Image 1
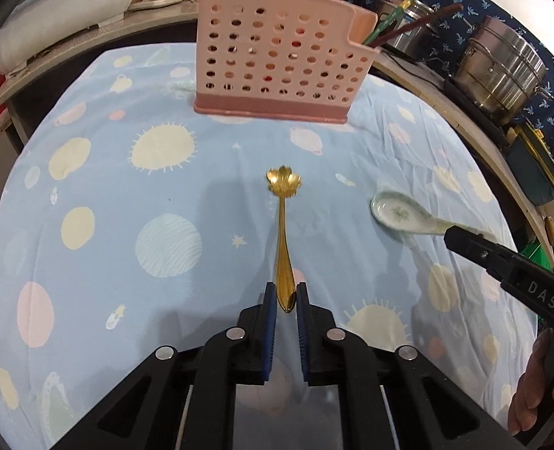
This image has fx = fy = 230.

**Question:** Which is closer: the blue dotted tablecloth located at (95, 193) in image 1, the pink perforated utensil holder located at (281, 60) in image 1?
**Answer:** The blue dotted tablecloth

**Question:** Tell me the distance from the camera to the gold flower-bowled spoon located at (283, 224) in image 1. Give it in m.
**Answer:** 0.170 meters

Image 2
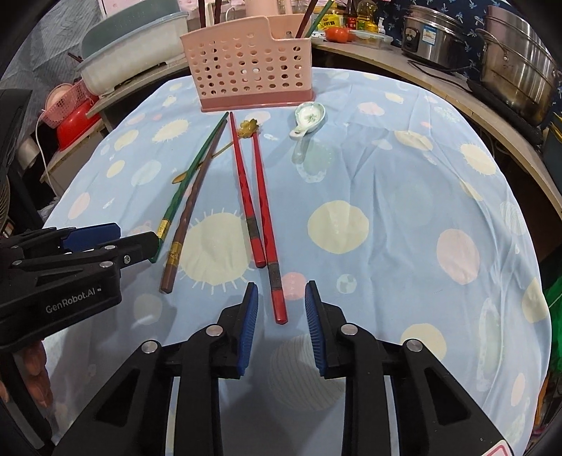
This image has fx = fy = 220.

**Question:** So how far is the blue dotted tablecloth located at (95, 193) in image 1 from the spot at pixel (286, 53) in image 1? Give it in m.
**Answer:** 0.207 meters

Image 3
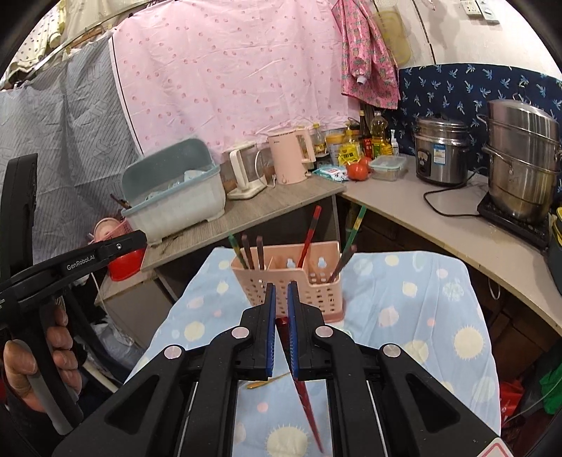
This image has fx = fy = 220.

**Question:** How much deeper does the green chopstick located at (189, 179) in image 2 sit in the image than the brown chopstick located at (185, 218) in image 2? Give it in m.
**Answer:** 0.030 meters

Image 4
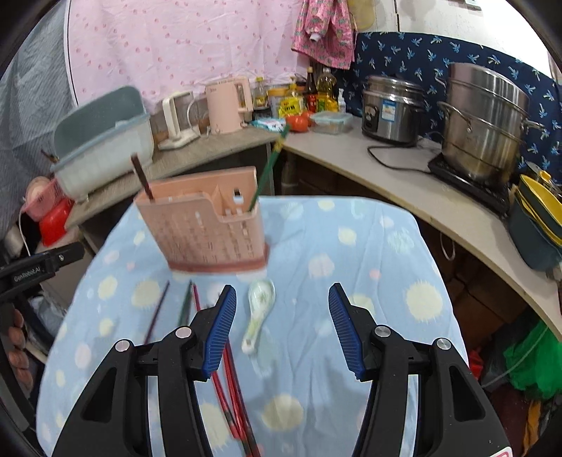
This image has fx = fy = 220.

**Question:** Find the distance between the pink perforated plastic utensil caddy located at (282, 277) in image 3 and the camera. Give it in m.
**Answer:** 0.343 meters

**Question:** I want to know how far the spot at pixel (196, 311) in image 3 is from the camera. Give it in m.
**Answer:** 0.488 meters

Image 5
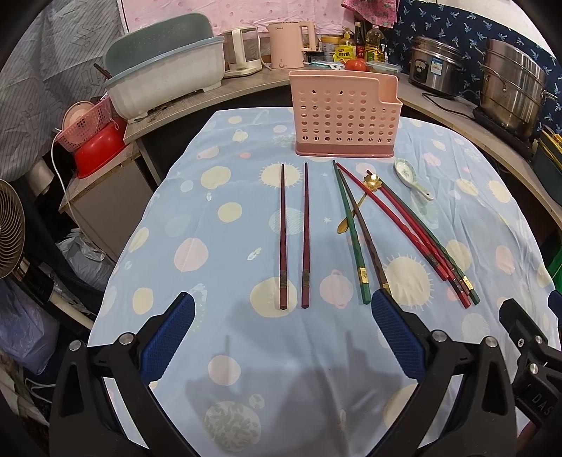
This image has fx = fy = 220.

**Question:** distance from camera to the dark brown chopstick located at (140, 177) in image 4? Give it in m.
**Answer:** 0.217 meters

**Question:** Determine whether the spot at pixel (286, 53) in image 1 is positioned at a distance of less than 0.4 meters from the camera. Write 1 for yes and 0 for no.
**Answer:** 1

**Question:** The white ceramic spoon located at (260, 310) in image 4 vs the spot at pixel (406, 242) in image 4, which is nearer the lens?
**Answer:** The white ceramic spoon located at (260, 310) in image 4

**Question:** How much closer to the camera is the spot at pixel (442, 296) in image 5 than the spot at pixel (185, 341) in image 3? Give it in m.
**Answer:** 0.229 meters

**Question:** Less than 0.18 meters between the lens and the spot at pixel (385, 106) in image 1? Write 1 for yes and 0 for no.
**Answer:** 0

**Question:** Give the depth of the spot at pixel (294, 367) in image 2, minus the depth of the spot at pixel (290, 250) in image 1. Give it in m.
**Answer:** -0.054 meters

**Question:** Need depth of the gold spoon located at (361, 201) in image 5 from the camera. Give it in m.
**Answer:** 0.282 meters

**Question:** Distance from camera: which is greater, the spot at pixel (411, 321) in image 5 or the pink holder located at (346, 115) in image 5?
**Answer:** The pink holder located at (346, 115) in image 5

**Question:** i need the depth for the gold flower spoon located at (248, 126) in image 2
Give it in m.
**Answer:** 0.232 meters

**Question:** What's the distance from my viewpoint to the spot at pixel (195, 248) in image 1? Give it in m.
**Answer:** 0.149 meters

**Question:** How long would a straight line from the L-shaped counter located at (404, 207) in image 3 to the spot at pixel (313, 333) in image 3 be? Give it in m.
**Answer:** 0.672 meters

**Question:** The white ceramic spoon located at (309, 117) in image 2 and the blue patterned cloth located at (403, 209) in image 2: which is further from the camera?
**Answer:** The white ceramic spoon

